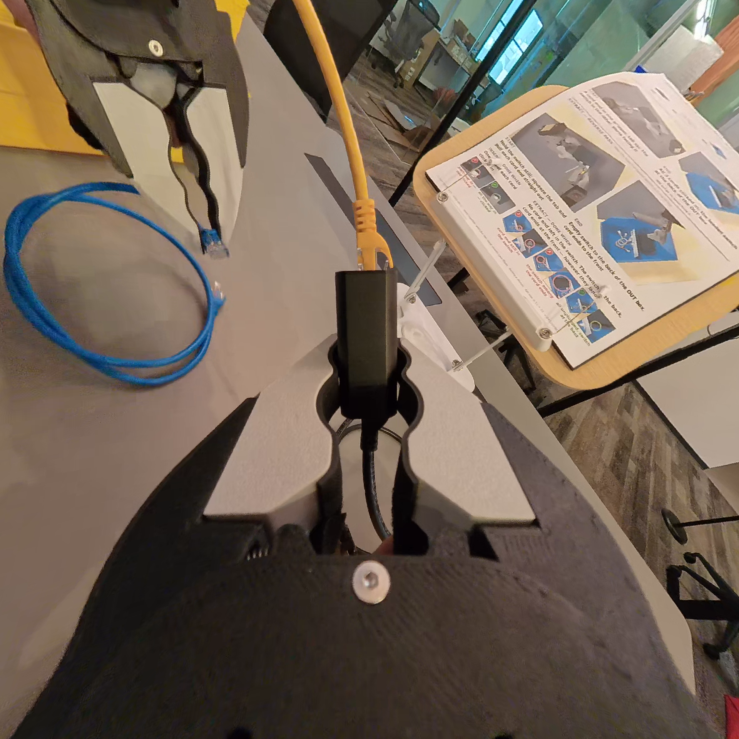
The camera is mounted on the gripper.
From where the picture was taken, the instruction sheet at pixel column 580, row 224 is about 35 centimeters away.
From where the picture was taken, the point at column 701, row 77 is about 168 centimeters away.
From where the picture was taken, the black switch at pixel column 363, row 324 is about 10 centimeters away.
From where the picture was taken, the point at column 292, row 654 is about 4 centimeters away.
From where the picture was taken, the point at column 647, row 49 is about 267 centimeters away.
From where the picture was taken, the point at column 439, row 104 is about 454 centimeters away.
